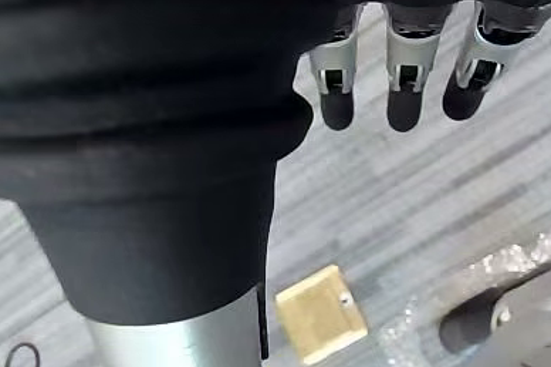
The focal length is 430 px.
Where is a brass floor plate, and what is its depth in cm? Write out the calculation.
Location: (318, 315)
Edges: (302, 281), (338, 350)
Apparent size = sqrt((338 - 302)^2 + (350 - 281)^2) = 78 px
True size: about 11.7 cm
Depth = focal length * true size / apparent size = 430 * 11.7 / 78 = 64.5 cm
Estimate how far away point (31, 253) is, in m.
0.820
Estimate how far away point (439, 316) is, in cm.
60.3
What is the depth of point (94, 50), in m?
0.041
